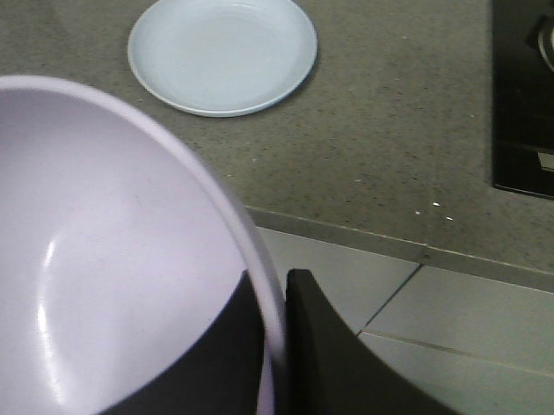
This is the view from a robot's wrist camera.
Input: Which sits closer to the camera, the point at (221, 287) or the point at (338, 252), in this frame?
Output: The point at (221, 287)
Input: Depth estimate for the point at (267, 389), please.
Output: 10.2 centimeters
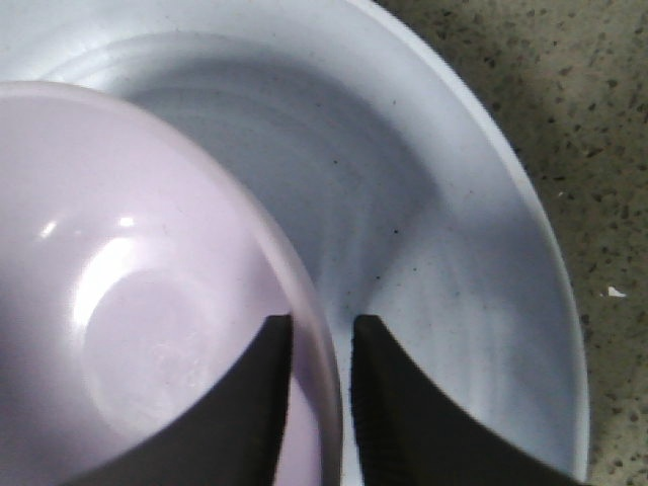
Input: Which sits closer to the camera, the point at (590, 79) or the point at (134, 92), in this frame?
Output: The point at (590, 79)
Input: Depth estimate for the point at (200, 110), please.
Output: 14.9 centimeters
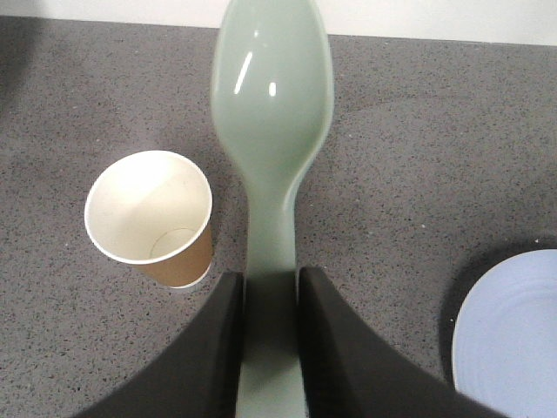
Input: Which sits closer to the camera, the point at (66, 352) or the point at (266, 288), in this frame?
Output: The point at (266, 288)
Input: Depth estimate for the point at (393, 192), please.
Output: 44.9 centimeters
